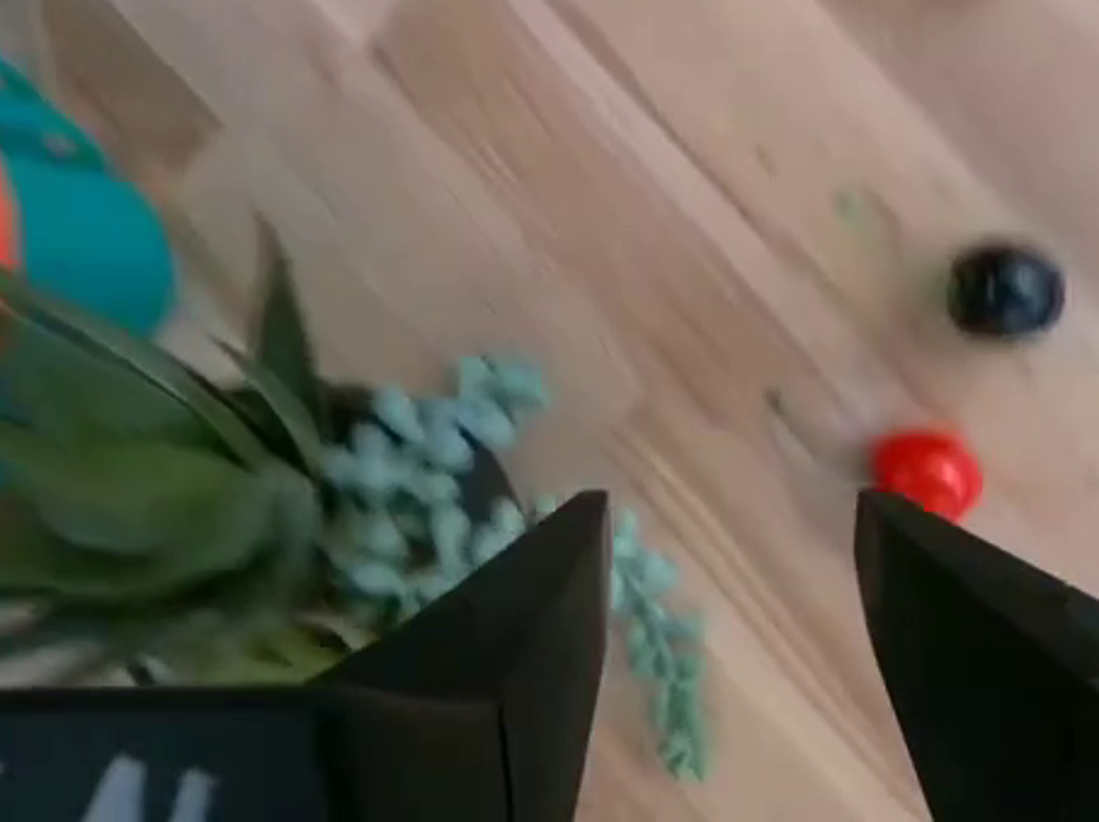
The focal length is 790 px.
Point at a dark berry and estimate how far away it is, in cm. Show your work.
Position in the image: (1005, 289)
Edges: (947, 290), (1063, 290)
Apparent span = 1063 − 947 = 116 px
Physical span ≈ 2.4 cm
Depth = focal length × physical span ÷ apparent span = 790 × 2.4 ÷ 116 = 16.3 cm
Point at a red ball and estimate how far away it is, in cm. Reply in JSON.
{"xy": [923, 469], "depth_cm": 18.4}
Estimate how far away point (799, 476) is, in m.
0.205
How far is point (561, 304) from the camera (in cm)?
20.8
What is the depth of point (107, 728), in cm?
3.5
